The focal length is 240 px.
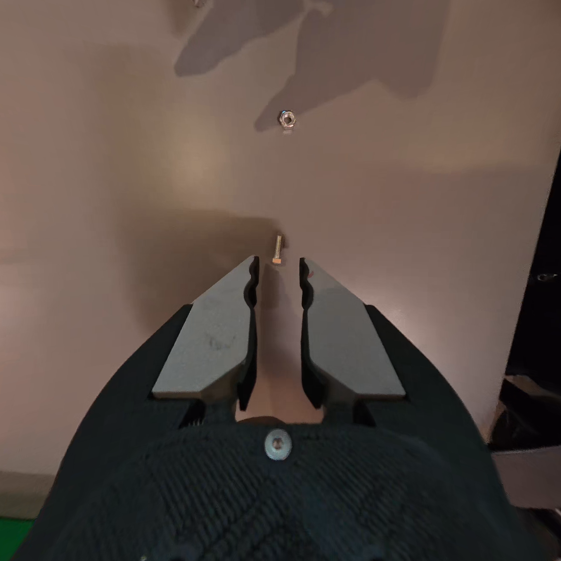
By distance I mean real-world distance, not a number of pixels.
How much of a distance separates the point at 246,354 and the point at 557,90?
0.27 metres

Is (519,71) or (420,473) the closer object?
(420,473)

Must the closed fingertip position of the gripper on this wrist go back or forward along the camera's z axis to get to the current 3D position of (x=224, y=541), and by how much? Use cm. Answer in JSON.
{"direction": "back", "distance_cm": 11.4}

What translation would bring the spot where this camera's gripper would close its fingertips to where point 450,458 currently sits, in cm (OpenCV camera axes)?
(3.7, 5.4, -10.1)

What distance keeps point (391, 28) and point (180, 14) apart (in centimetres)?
13.7

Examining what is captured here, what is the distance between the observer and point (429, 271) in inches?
7.09

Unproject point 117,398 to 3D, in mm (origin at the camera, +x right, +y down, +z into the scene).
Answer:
(-43, 31, 62)

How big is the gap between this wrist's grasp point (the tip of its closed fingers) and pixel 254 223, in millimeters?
38

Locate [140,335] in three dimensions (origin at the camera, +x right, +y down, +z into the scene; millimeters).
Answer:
(-109, 43, 183)

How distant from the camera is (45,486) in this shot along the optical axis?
0.658 feet

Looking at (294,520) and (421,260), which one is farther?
(421,260)

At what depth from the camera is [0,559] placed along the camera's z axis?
0.17m

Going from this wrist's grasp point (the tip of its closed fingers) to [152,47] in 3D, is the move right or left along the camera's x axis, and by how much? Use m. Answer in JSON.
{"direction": "left", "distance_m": 0.082}

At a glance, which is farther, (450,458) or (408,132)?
(408,132)

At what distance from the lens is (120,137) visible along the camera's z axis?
160 mm

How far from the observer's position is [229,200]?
0.17 m

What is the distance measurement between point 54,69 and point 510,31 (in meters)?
0.30

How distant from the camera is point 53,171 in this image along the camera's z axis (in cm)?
16.2

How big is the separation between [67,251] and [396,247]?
24.1 centimetres

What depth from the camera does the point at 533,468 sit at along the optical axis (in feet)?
0.93

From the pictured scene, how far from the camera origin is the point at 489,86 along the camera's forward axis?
6.34 inches

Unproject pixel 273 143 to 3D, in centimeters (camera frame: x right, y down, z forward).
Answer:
(-0.5, -9.5, 16.3)

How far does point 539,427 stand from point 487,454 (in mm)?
426

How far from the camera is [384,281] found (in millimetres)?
181

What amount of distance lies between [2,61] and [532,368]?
50.1cm
